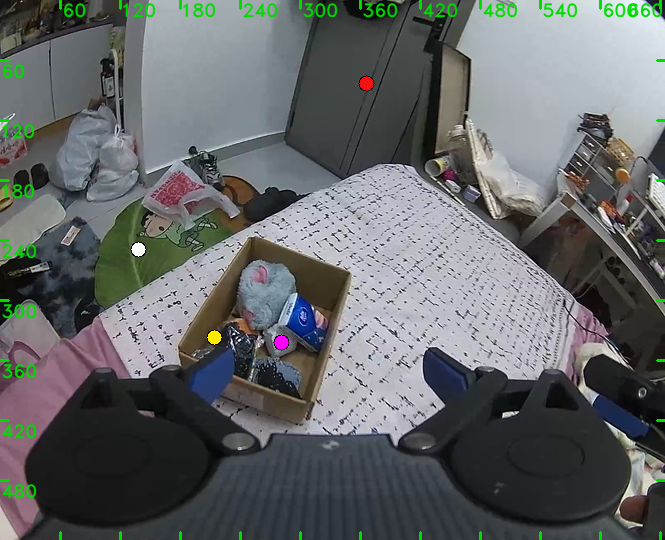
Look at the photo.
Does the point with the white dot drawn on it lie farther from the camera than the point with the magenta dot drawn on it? yes
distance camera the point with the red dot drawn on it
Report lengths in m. Seen from the camera, the point with the red dot drawn on it lies at a depth of 1.296 metres.
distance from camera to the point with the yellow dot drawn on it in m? The point with the yellow dot drawn on it lies at roughly 0.390 metres from the camera.
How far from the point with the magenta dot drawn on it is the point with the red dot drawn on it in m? From the point with the red dot drawn on it to the point with the magenta dot drawn on it it is 1.390 metres.
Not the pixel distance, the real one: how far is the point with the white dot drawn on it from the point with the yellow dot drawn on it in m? A string stretched from the point with the white dot drawn on it to the point with the yellow dot drawn on it would measure 0.841 metres.
